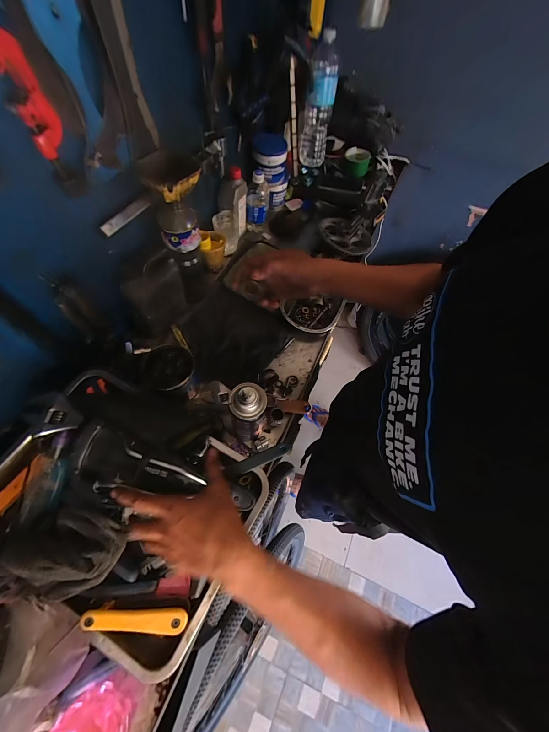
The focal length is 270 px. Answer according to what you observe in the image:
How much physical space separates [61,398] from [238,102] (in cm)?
75.0

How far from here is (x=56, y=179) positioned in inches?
14.07

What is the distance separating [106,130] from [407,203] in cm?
119.1

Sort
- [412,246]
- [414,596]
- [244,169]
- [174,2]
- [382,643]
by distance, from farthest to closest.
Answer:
[412,246], [414,596], [244,169], [174,2], [382,643]

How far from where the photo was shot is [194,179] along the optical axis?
45.9cm

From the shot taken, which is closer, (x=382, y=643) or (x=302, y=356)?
(x=382, y=643)

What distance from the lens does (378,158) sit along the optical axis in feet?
3.27

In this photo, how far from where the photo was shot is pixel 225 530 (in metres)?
0.30

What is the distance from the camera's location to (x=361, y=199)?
907 millimetres

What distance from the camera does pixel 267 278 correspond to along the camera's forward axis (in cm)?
40.2

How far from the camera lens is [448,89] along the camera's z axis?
0.90 meters

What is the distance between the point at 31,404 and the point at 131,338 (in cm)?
23.9

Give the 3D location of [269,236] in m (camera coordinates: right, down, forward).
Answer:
(-0.015, -0.414, 0.870)

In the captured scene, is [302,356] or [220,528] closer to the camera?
[220,528]

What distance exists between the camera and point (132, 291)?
534 millimetres

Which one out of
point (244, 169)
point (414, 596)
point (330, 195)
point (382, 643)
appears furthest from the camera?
point (414, 596)

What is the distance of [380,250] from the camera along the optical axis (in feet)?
4.37

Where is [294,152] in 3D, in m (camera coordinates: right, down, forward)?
(0.066, -0.687, 0.875)

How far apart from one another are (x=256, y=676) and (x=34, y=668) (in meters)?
1.02

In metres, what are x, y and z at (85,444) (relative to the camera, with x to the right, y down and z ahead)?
(-0.272, 0.114, 0.392)

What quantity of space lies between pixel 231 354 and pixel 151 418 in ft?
0.88

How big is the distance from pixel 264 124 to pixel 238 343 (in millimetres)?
644

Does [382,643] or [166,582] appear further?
[166,582]
